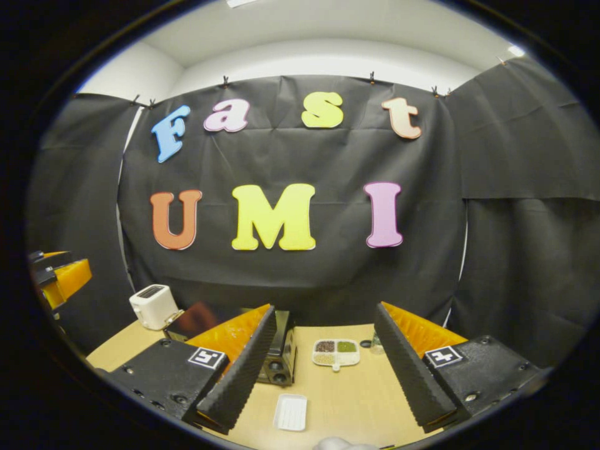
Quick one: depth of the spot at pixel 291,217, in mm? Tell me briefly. The camera is separated from the spot at pixel 291,217 by 799 millimeters.
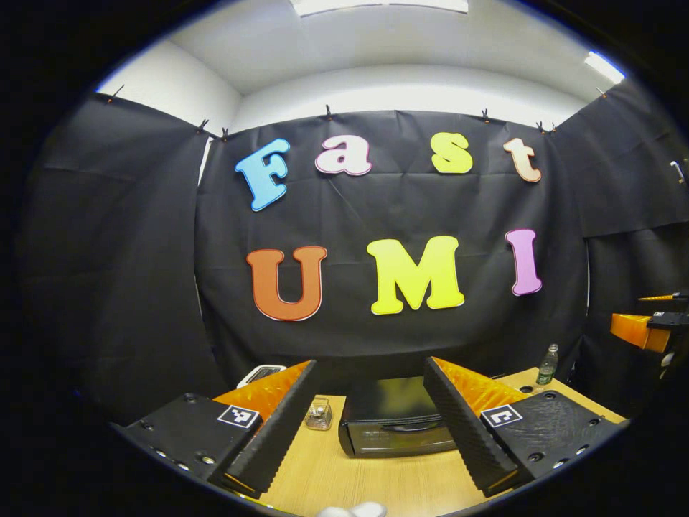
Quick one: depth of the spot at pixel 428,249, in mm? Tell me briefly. The camera is separated from the spot at pixel 428,249 by 740 millimeters.
